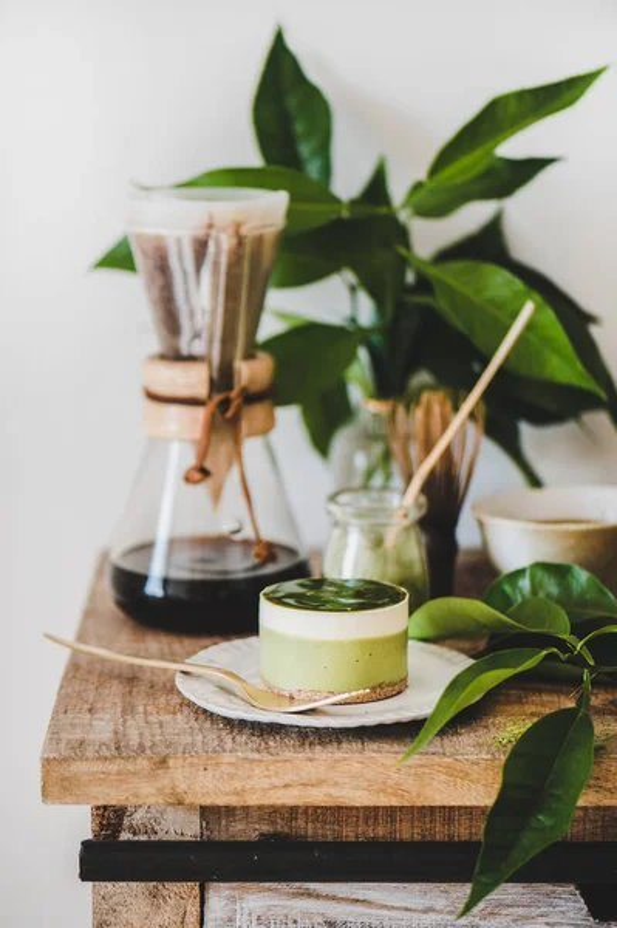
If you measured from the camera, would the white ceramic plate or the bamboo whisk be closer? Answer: The white ceramic plate
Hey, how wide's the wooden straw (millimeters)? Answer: 6 millimeters
